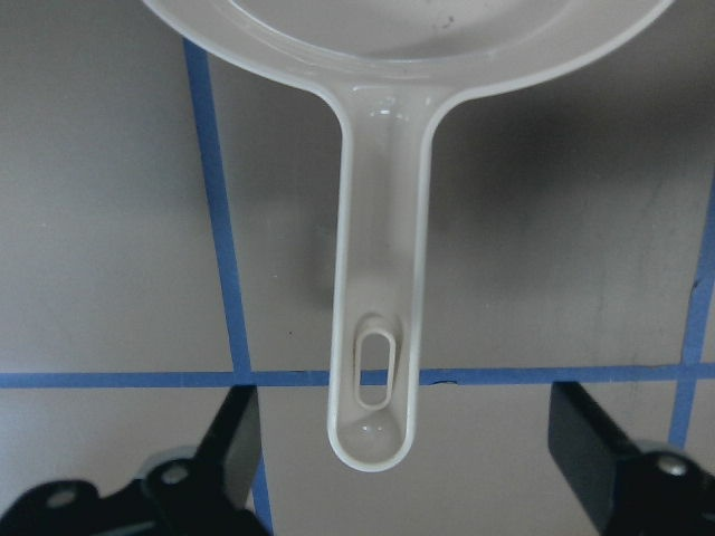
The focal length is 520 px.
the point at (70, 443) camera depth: 0.306 meters
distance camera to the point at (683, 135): 0.233 meters
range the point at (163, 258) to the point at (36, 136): 0.080 meters
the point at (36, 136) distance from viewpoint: 0.245 meters
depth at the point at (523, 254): 0.255 meters
